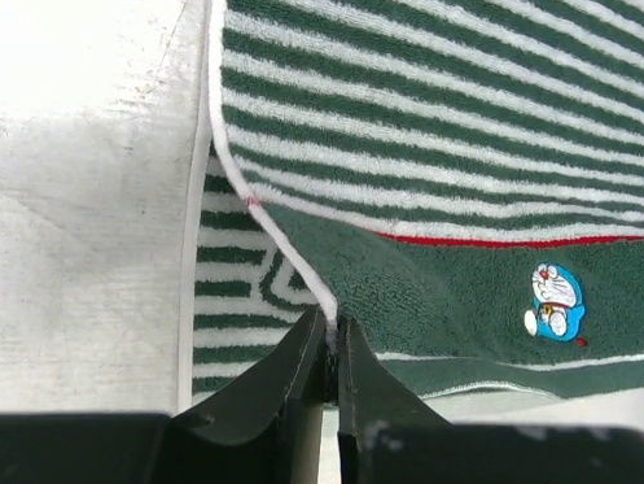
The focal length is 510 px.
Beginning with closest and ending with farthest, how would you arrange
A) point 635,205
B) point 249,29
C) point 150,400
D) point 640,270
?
point 249,29, point 150,400, point 640,270, point 635,205

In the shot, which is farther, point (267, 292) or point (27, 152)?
point (267, 292)

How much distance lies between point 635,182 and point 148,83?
326 millimetres

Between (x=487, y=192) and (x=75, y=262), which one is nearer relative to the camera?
(x=75, y=262)

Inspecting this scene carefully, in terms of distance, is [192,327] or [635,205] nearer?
[192,327]

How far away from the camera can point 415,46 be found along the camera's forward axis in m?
0.256

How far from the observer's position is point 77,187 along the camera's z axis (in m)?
0.207

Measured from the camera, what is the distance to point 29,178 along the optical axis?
0.199m

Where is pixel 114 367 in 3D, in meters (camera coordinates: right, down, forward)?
(-0.092, 0.056, 0.229)

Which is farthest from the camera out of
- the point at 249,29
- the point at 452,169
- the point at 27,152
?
the point at 452,169

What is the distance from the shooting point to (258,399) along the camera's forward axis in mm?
84

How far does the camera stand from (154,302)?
0.758 ft

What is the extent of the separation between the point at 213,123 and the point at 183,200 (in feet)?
0.117

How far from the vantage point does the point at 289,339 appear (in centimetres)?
11.8

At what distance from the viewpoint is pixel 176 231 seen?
22.8cm

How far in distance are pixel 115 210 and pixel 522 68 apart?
0.231m

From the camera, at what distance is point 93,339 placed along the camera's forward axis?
22.2 cm

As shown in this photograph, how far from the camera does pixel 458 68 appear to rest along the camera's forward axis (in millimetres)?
270

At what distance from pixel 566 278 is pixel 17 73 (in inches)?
11.44

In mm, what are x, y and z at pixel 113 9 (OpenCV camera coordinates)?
(-79, -88, 200)

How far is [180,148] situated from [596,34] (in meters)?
0.262

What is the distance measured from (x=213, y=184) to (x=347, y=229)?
0.217 ft

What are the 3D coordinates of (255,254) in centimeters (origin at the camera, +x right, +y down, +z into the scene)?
(-3.1, 0.6, 24.7)
